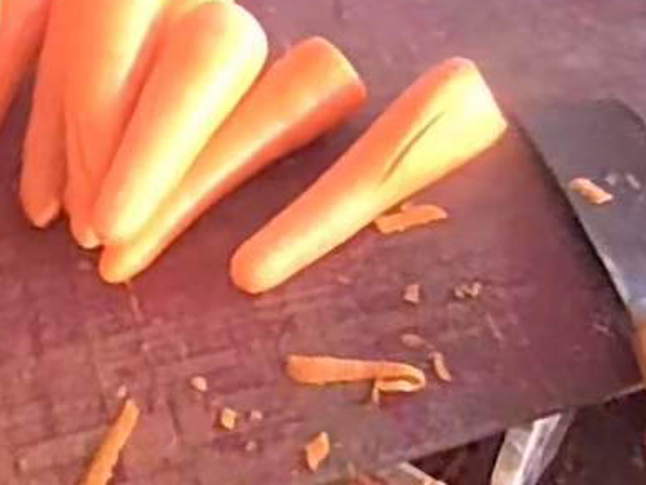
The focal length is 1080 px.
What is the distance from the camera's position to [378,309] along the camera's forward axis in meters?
0.57

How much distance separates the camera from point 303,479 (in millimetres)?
517

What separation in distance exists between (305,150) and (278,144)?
0.03 meters

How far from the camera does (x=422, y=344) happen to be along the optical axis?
56.1 cm

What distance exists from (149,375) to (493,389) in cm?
17.2

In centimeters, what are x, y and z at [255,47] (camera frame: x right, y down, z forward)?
(-3.9, -11.3, 62.7)

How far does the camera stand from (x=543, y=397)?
0.54 meters

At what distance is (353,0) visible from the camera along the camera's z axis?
29.09 inches

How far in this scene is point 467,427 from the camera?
534 millimetres

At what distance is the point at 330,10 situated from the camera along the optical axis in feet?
2.39

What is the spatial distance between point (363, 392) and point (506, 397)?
0.234 feet

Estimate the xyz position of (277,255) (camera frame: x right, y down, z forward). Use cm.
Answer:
(-2.4, 0.7, 57.1)

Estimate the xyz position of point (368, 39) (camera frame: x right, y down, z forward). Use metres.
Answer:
(0.030, -0.135, 0.712)

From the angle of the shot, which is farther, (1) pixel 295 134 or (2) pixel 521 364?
(1) pixel 295 134

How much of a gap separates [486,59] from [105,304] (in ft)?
0.97

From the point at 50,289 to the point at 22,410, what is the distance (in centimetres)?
7.2

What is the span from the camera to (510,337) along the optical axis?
56.3 cm

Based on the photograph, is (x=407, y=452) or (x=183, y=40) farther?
(x=183, y=40)

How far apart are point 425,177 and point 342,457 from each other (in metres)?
0.17

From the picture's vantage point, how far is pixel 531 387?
21.40 inches
